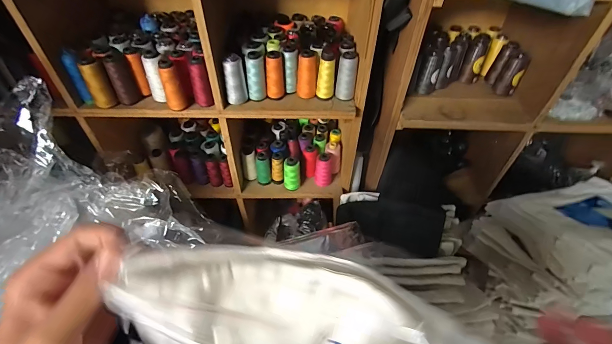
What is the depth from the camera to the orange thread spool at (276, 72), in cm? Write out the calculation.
Edges: (272, 50), (276, 99)
Physical size across the line of sight ≈ 11.8 cm
Apparent size = sqrt((276 - 272)^2 + (99 - 50)^2) = 49 px
Focal length ≈ 310 px
Depth = focal length * physical size / apparent size = 310 * 11.8 / 49 = 74.7 cm
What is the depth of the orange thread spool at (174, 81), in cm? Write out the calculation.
Edges: (162, 57), (180, 111)
Physical size across the line of sight ≈ 12.8 cm
Apparent size = sqrt((180 - 162)^2 + (111 - 57)^2) = 57 px
Depth = focal length * physical size / apparent size = 310 * 12.8 / 57 = 69.6 cm
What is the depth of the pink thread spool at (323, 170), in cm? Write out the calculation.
Edges: (323, 153), (323, 187)
Physical size across the line of sight ≈ 10.5 cm
Apparent size = 187 - 153 = 34 px
Depth = focal length * physical size / apparent size = 310 * 10.5 / 34 = 95.7 cm
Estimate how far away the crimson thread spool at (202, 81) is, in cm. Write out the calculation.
Edges: (194, 56), (205, 107)
Physical size across the line of sight ≈ 12.0 cm
Apparent size = sqrt((205 - 194)^2 + (107 - 56)^2) = 52 px
Depth = focal length * physical size / apparent size = 310 * 12.0 / 52 = 71.5 cm
